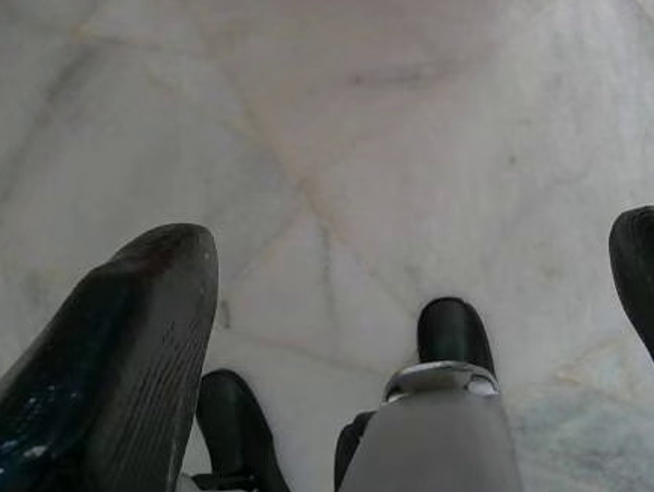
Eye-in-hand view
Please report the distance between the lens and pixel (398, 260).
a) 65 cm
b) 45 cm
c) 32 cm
a) 65 cm
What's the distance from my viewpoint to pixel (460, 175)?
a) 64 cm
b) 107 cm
a) 64 cm
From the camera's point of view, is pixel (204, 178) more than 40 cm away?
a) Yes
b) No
a) Yes
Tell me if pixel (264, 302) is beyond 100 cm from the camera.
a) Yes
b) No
b) No
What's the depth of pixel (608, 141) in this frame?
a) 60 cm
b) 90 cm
a) 60 cm
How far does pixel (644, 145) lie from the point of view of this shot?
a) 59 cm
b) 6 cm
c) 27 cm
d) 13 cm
a) 59 cm
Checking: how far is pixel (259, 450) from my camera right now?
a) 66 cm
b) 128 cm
a) 66 cm
